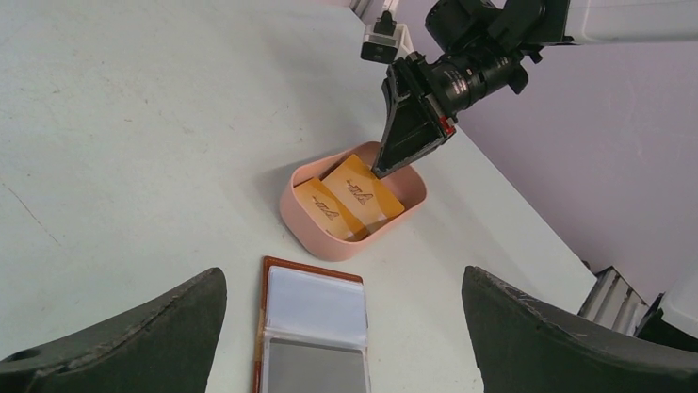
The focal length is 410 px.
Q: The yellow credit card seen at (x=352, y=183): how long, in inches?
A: About 3.2 inches, I think.
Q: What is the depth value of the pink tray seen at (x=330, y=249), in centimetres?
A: Somewhere near 39.6 centimetres.
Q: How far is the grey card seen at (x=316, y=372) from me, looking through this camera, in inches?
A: It's 12.8 inches away.
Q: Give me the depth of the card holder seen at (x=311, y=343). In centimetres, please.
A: It's about 34.1 centimetres away.
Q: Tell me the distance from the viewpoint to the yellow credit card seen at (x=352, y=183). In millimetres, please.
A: Its depth is about 447 millimetres.
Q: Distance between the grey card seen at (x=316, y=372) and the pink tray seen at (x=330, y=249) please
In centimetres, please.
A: Roughly 11.9 centimetres in a straight line.
